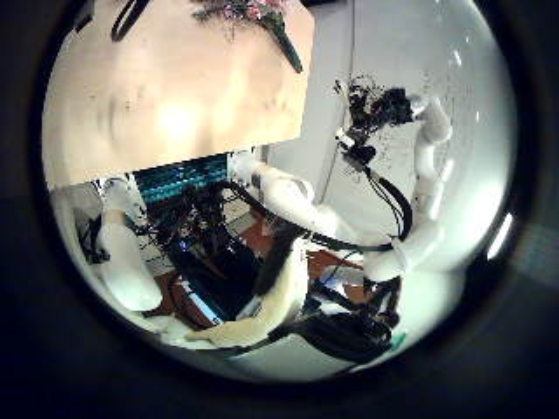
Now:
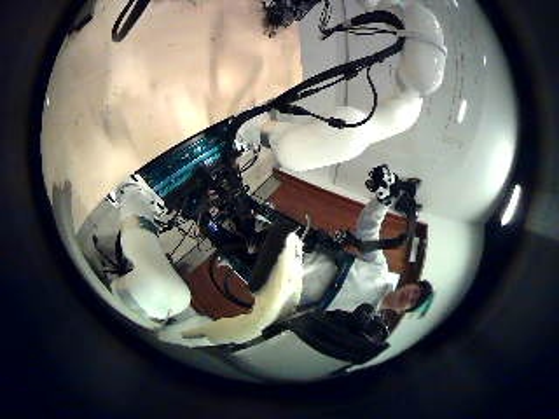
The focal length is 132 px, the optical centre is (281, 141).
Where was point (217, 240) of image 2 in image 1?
[182, 259]
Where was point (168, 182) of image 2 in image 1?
[157, 191]
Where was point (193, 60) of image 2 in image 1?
[213, 95]
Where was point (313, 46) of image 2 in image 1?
[315, 101]
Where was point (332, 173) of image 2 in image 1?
hidden
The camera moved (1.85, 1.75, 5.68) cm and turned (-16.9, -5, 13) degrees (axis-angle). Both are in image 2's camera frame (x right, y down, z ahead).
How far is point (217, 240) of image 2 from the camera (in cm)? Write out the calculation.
Same point in image 1: (182, 259)
Lens distortion: too large to triangulate
Depth by eye ≈ 66.2 cm
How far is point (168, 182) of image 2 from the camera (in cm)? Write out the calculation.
Same point in image 1: (157, 191)
Lens distortion: too large to triangulate
Depth by eye ≈ 31.4 cm
